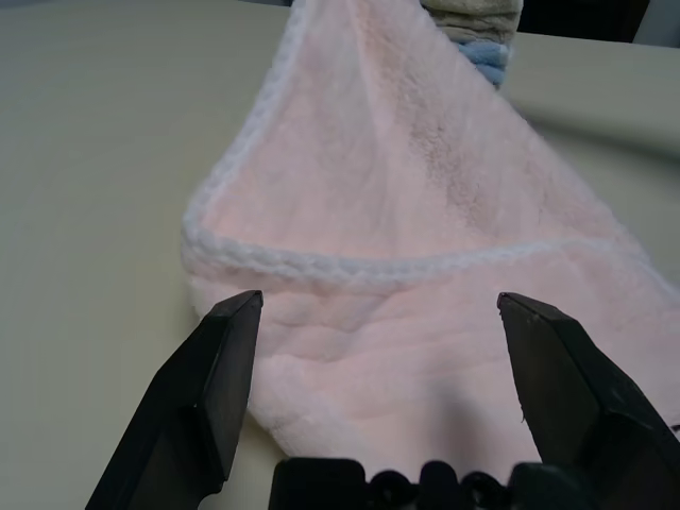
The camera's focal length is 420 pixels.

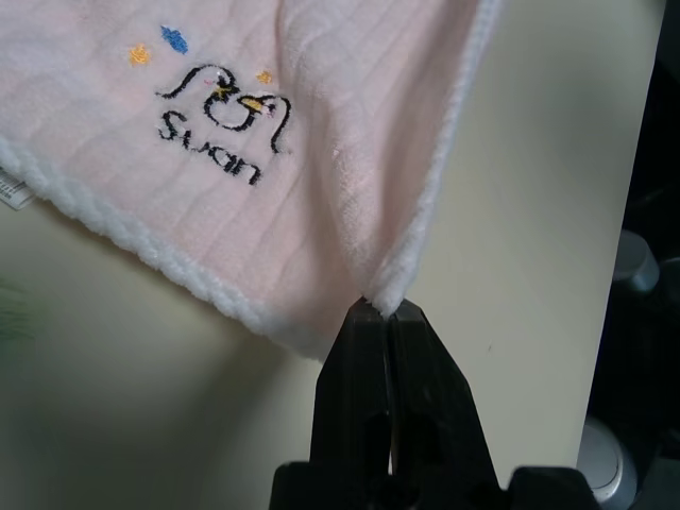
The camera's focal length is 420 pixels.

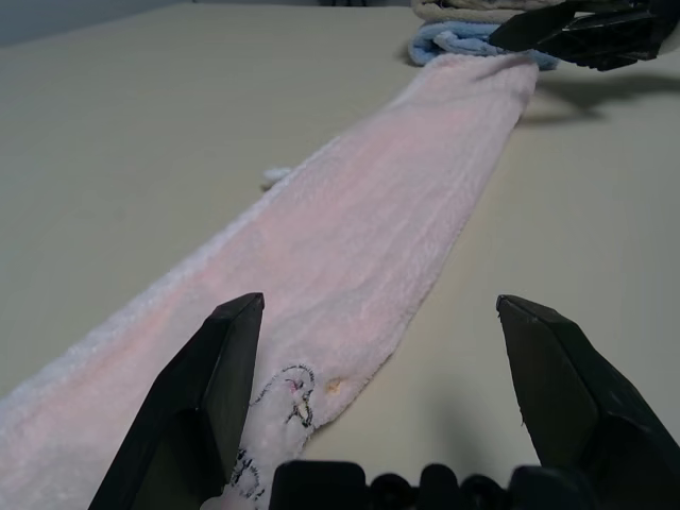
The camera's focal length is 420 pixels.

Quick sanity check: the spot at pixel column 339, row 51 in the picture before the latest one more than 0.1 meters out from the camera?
yes
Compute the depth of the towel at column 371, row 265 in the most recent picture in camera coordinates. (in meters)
around 0.204 meters
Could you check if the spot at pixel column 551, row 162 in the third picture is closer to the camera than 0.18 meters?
no
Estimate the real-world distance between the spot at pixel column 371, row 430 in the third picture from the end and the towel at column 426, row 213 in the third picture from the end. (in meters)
around 0.118 meters
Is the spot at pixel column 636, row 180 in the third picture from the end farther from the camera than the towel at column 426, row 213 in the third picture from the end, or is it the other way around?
the spot at pixel column 636, row 180 in the third picture from the end
